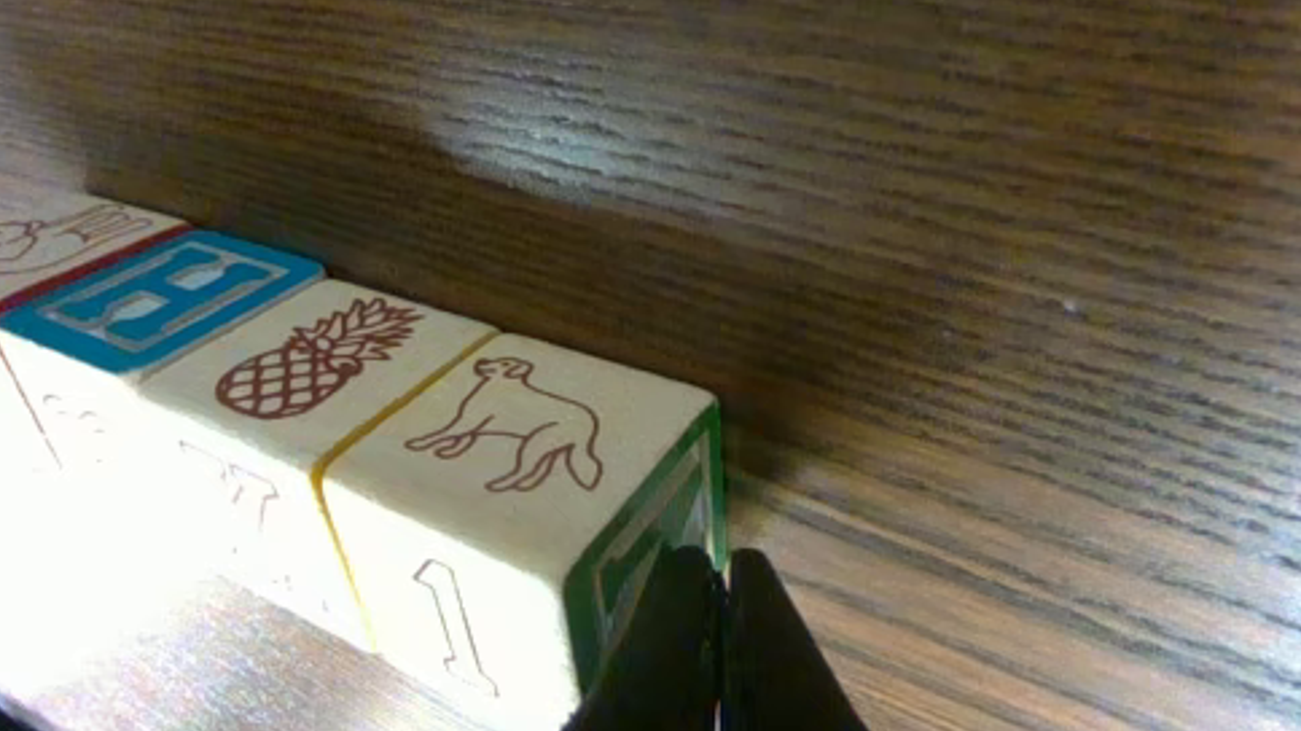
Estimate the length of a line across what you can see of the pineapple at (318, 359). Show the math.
Physical size: about 2.3 cm
Edges: (234, 410), (405, 308)
Size in pixels = sqrt((405 - 234)^2 + (410 - 308)^2) = 199 px
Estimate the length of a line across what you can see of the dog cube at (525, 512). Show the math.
Physical size: about 4.3 cm
Edges: (384, 656), (658, 378)
Size in pixels = sqrt((658 - 384)^2 + (656 - 378)^2) = 390 px
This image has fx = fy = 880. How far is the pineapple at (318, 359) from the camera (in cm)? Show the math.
Depth = focal length * physical size / size in pixels = 880 * 2.3 / 199 = 10.2 cm
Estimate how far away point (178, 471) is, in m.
0.10
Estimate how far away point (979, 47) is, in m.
0.07
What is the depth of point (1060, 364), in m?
0.07
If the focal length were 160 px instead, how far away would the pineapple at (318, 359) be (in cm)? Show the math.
Depth = focal length * physical size / size in pixels = 160 * 2.3 / 199 = 1.8 cm
